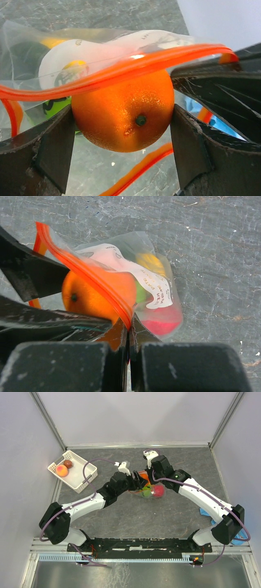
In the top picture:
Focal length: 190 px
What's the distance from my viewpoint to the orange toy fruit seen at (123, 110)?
0.108 meters
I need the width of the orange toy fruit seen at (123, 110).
0.064 meters
